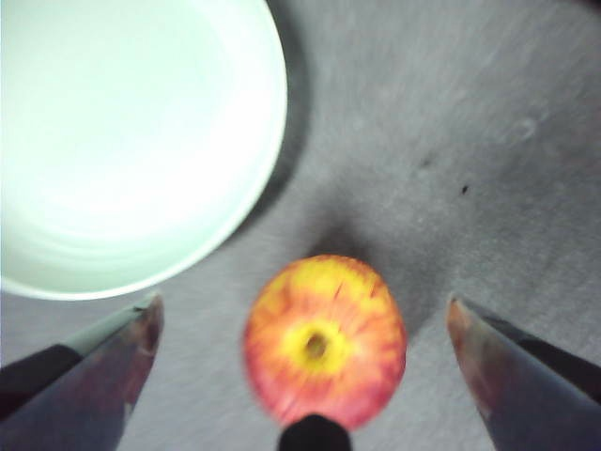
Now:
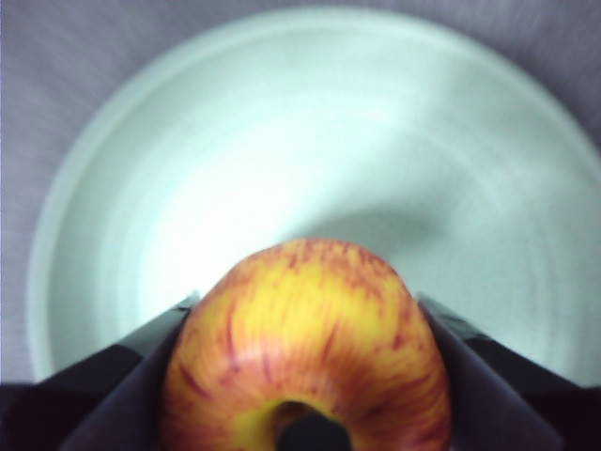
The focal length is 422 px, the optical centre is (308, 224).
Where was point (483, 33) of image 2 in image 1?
out of view
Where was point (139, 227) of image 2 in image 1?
out of view
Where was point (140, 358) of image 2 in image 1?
on the gripper
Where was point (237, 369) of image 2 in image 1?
moved
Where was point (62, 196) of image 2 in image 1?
out of view
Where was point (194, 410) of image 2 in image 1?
moved
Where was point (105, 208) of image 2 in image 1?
out of view
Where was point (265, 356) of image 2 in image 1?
moved
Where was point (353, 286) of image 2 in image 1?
moved
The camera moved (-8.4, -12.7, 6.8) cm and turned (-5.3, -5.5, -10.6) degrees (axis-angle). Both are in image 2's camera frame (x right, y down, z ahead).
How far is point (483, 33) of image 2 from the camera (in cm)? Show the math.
Match in image 1: out of view, so can't triangulate
Estimated depth: about 15.2 cm
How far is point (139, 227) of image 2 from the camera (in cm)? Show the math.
Match in image 1: out of view, so can't triangulate
Estimated depth: about 16.3 cm
